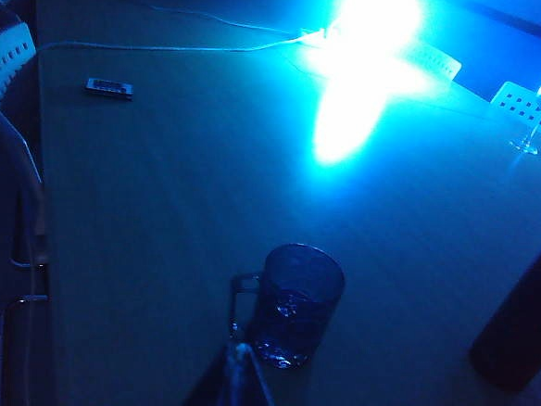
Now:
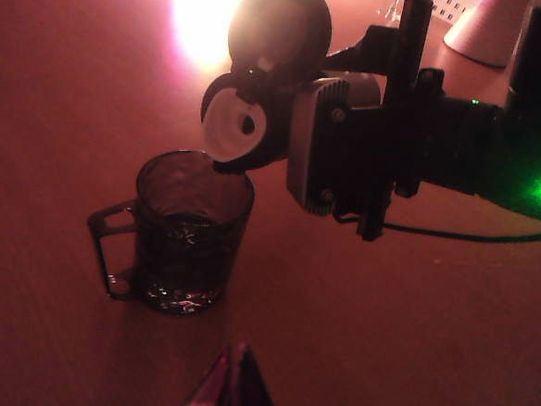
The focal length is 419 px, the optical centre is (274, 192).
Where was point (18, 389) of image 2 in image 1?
[162, 384]
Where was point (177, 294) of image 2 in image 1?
[277, 349]
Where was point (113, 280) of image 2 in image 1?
[235, 327]
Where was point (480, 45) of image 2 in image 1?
out of view
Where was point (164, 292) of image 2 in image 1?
[267, 344]
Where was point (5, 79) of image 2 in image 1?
[192, 170]
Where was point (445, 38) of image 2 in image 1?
out of view
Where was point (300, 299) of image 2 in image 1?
[371, 384]
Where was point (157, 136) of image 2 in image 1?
[285, 228]
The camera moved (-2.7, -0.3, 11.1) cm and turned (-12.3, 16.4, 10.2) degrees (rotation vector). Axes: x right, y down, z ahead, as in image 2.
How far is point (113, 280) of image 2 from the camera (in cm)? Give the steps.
Same point in image 1: (235, 327)
Lens distortion: small
Without the rotation = (235, 327) rotated by (12.3, -16.4, -10.2) degrees = (130, 253)
Disparity in y = 253 − 280 = -27 px
Pixels from centre = 253 − 192 = 61 px
Depth = (focal length × move down − pixels from centre × move ahead) / disparity = (419 × (-0.3) − 61 × 11.1) / (-27) = (-125.7 − 677.1) / (-27) = -802.8 / (-27) = 29.7 cm
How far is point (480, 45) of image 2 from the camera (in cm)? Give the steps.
Same point in image 1: out of view, so can't triangulate
Depth ≈ 95.5 cm
